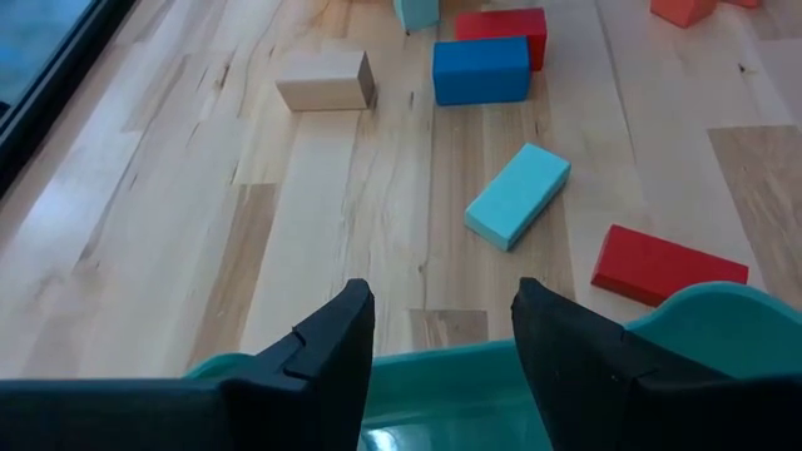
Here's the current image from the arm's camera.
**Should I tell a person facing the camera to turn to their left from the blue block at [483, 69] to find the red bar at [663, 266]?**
yes

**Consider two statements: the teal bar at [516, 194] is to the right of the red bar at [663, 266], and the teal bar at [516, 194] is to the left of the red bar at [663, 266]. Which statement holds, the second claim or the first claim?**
the second claim

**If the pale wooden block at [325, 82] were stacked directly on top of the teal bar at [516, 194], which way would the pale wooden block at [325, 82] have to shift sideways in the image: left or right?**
right

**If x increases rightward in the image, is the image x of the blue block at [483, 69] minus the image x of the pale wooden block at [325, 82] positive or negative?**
positive

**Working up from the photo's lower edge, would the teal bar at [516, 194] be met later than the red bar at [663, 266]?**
yes

